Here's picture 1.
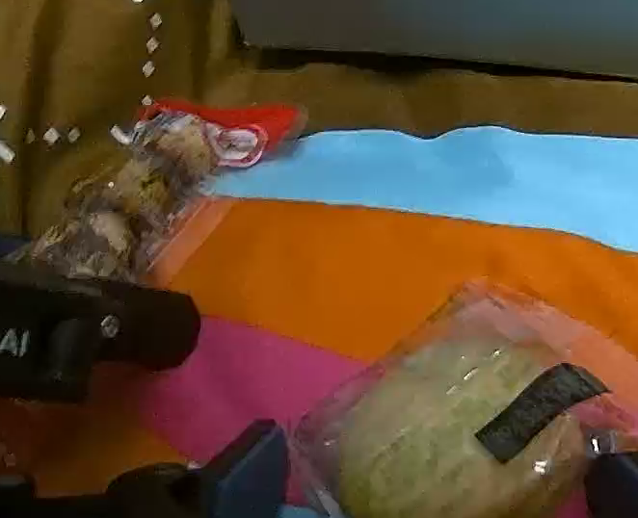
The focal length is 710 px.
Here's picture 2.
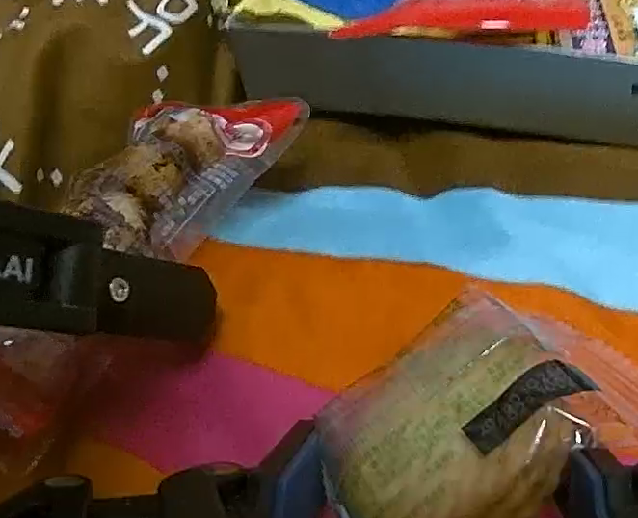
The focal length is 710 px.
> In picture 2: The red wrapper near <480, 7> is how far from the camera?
20.7 cm
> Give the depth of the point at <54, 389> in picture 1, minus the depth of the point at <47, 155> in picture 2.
-12.2 cm
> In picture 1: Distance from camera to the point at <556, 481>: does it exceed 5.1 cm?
yep
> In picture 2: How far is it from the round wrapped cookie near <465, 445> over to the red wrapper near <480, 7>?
14.6 cm
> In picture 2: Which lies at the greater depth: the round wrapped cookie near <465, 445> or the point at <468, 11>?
the point at <468, 11>
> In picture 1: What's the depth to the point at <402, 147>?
21.0 cm
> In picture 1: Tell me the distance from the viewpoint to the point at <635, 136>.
18.4 cm
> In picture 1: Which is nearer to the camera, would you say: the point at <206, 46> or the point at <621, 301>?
the point at <621, 301>
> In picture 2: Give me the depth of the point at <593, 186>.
20.5 cm
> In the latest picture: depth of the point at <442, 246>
20.2 cm
